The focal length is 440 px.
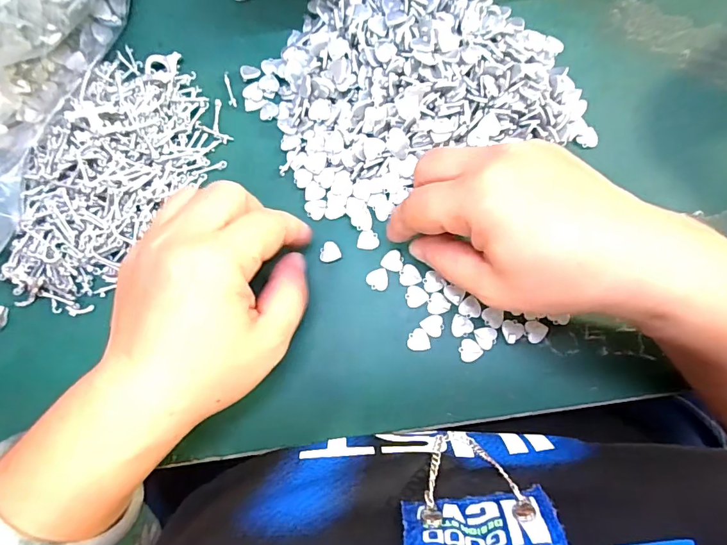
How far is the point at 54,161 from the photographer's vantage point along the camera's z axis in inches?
9.83

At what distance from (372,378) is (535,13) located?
0.818ft

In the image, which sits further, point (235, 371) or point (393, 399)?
point (393, 399)

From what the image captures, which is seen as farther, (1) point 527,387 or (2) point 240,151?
(2) point 240,151

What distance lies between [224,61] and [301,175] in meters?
0.093

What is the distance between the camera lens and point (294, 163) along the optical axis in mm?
264

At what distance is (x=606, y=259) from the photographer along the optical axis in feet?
0.551

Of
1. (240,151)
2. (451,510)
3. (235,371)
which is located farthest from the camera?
(240,151)

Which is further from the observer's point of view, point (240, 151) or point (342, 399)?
point (240, 151)

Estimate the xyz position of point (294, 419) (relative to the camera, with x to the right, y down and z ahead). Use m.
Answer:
(-0.038, 0.080, 0.242)

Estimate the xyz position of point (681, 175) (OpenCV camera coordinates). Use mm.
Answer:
(187, -57, 261)

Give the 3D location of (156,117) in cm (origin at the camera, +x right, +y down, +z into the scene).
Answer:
(-12.3, -9.2, 26.3)

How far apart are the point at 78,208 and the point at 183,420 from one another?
0.146 meters

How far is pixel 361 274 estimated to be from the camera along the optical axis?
253 mm

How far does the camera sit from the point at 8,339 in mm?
249

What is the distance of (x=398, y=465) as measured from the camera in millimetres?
187

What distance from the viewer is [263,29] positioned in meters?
0.284

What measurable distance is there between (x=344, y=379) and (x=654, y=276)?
154 mm

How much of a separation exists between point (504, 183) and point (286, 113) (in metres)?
0.153

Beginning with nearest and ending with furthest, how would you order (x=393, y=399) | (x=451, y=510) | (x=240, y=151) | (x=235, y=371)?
(x=451, y=510) < (x=235, y=371) < (x=393, y=399) < (x=240, y=151)

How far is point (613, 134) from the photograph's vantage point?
0.265m

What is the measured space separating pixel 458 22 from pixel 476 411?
0.223m

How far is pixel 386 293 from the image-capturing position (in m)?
0.251
